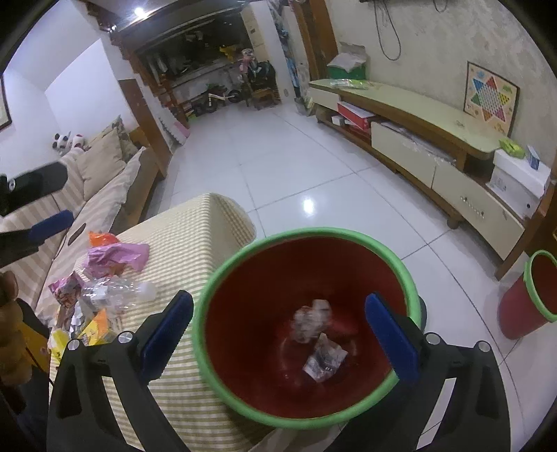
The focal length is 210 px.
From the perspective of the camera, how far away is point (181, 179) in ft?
5.437

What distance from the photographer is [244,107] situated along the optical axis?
298.7 cm

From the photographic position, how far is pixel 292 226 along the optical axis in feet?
3.161

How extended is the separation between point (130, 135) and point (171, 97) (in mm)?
1963

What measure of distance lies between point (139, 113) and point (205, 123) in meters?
1.539

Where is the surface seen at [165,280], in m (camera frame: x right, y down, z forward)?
(-0.190, 0.077, 0.318)

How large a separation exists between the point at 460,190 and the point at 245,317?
88.0 cm

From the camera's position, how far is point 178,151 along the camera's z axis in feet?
7.563

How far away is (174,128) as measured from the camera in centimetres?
241.7

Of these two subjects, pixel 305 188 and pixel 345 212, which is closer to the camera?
pixel 345 212

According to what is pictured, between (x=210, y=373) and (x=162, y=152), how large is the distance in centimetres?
237.7

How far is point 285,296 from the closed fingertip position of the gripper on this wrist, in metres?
0.220

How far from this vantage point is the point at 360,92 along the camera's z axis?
99.8 cm

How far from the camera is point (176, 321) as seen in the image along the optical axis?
0.084 m

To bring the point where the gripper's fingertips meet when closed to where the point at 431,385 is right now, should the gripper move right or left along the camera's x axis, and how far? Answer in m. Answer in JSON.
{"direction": "right", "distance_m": 0.046}

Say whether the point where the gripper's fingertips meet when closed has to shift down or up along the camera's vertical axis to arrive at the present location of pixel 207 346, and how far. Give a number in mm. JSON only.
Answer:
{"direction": "down", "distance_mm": 85}

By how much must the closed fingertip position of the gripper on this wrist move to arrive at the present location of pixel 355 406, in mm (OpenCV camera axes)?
(66, 114, 3)

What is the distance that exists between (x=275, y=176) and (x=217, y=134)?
4.849 feet

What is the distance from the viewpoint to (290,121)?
1953mm

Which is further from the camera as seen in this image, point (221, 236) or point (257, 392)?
point (221, 236)

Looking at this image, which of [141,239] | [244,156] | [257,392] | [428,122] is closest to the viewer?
[257,392]

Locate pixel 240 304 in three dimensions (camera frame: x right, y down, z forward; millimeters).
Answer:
(-55, 98, 287)

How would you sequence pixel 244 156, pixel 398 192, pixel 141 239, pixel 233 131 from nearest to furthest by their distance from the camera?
pixel 141 239 < pixel 398 192 < pixel 244 156 < pixel 233 131

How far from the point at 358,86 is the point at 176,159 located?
1.959m

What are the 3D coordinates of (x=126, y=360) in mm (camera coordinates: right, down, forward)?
(-50, 42, 48)

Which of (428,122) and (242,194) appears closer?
(428,122)

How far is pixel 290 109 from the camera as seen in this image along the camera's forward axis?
2265mm
